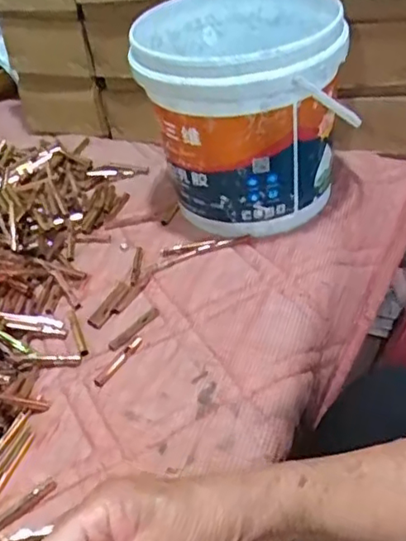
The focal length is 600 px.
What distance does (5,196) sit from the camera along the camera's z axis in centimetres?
71.4

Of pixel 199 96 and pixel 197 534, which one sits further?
pixel 199 96

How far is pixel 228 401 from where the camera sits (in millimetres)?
470

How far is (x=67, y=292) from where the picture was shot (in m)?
0.602

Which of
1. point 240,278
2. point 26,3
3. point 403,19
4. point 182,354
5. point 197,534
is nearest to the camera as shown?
point 197,534

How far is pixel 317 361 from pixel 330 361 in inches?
1.57

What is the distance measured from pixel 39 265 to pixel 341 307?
1.017 ft

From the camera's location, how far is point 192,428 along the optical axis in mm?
455

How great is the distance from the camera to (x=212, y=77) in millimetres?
519

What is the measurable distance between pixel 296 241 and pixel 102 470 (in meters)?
0.296

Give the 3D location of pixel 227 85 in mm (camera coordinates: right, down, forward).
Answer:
(22, -159, 522)

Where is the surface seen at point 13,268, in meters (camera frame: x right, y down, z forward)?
(-0.190, -0.002, 0.616)

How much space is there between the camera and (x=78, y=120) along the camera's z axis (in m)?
0.858

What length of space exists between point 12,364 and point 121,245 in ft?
0.602

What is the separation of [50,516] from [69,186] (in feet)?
1.361

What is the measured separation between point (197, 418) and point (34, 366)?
159 millimetres

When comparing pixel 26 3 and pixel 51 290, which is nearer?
pixel 51 290

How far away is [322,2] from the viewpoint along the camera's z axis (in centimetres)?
60.6

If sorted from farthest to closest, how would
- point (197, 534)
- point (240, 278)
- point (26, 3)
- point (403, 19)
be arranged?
point (26, 3)
point (403, 19)
point (240, 278)
point (197, 534)

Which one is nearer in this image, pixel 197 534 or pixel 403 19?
pixel 197 534

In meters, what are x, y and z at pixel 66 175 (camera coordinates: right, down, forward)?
(-0.167, -0.116, 0.753)

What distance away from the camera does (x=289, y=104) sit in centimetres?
54.3

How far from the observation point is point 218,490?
326mm
